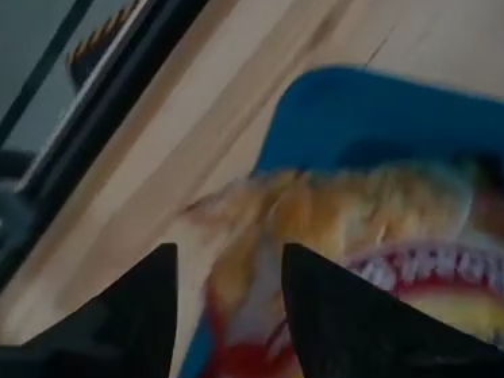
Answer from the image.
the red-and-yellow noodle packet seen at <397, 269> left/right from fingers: 4.6 cm to the right
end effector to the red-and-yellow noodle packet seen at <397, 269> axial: 1.2 cm
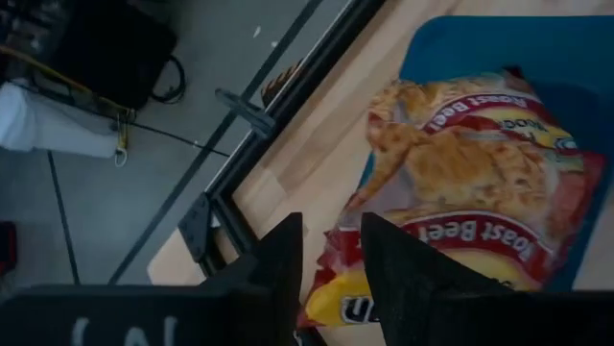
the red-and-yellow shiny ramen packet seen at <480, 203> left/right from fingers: 7.9 cm to the right
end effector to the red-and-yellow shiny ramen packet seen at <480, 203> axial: 5.1 cm
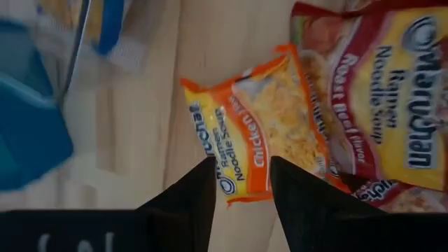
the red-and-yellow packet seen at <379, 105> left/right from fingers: 9.1 cm to the right
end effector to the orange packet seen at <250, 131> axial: 6.7 cm
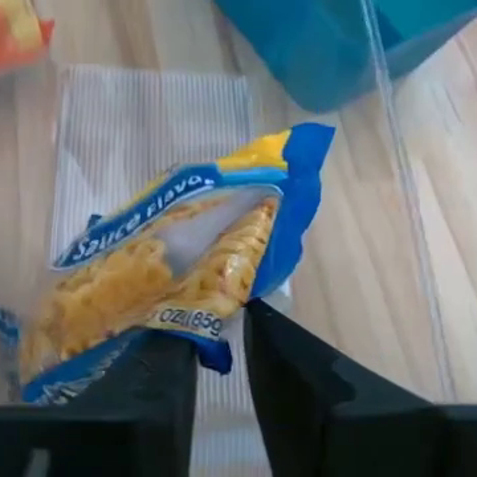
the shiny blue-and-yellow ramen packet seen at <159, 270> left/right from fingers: 1.6 cm to the left
